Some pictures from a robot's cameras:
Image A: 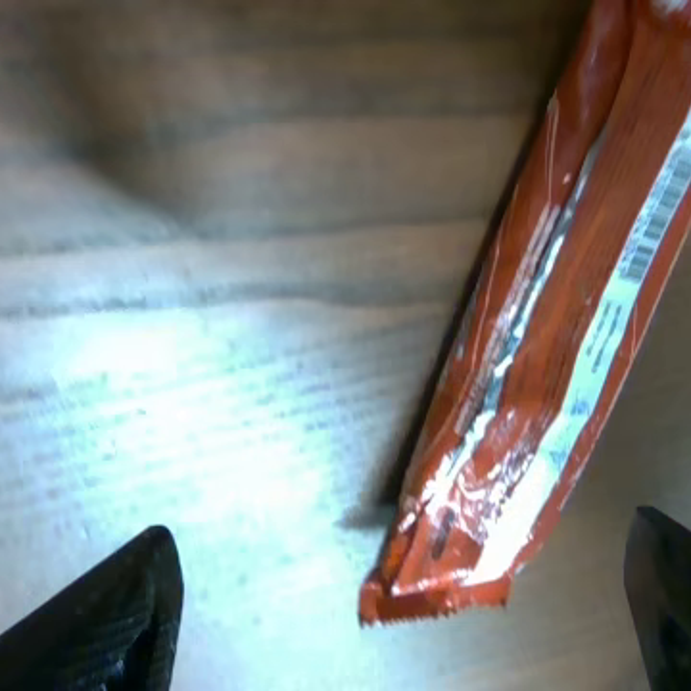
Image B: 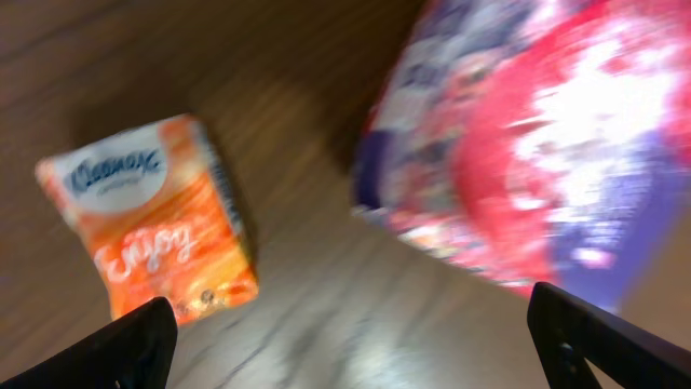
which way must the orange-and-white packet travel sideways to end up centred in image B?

Right

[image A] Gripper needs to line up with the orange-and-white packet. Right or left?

Right

